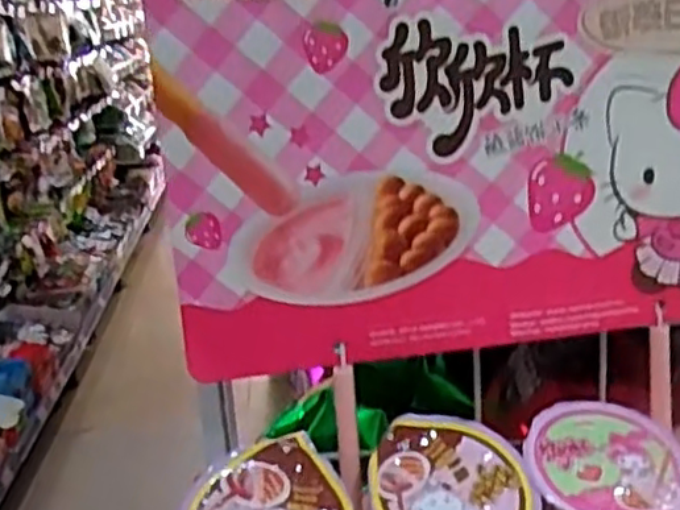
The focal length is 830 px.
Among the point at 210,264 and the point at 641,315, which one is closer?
the point at 210,264

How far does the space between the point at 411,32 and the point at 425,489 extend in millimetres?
171

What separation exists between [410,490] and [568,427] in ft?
0.249

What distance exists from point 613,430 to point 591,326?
0.047 m

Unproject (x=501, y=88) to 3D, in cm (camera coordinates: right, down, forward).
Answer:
(6.0, -6.2, 31.1)

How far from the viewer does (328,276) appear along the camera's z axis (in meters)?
0.316

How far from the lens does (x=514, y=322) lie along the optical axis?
0.333 metres

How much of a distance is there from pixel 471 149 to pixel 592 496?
0.139 m

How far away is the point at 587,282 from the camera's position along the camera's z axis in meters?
0.333

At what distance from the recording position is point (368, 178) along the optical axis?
311 millimetres

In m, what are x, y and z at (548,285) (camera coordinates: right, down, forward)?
(0.082, 0.012, 0.331)

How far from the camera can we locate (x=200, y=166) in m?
0.299

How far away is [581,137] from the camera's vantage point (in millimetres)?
319

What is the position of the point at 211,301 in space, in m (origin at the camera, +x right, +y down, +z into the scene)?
(-0.048, 0.017, 0.309)

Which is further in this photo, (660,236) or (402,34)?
(660,236)

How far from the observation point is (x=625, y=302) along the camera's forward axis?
0.337m

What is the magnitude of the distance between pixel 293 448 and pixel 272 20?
15.8 cm

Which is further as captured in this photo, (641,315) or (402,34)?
(641,315)

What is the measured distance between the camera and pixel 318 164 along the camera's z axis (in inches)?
12.05

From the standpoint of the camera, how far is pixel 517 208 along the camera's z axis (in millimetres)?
322

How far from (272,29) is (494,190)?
103mm
